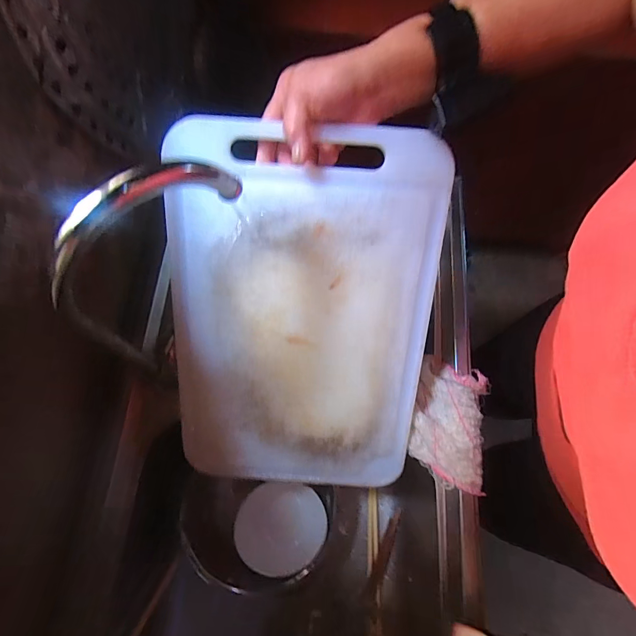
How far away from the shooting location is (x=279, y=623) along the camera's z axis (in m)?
0.56

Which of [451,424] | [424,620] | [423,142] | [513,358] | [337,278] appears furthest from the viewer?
[513,358]

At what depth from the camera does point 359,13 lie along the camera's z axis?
1025mm

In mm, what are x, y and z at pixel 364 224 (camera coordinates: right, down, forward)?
(46, -93, 383)

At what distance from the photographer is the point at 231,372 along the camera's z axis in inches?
17.80

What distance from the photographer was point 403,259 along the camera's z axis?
392 mm

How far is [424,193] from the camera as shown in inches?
14.48

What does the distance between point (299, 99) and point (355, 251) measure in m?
0.15

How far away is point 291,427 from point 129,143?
1.254ft

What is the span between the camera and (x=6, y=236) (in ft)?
1.01

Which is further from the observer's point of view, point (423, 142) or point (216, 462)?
point (216, 462)

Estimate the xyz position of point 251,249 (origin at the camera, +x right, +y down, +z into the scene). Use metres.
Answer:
(-0.069, -0.071, 0.396)

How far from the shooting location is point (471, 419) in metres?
0.46

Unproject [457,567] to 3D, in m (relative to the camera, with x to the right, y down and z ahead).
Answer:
(0.206, 0.367, 0.563)

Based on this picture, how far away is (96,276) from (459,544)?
618mm

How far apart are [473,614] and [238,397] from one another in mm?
444

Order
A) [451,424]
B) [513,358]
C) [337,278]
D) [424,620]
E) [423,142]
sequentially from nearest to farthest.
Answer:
[423,142] < [337,278] < [451,424] < [424,620] < [513,358]

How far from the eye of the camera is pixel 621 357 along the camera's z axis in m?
0.20

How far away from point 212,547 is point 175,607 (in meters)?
0.10

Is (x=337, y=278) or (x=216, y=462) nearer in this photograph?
(x=337, y=278)

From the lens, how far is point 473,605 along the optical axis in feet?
1.75

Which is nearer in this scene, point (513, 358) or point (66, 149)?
point (66, 149)

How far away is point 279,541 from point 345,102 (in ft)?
1.81
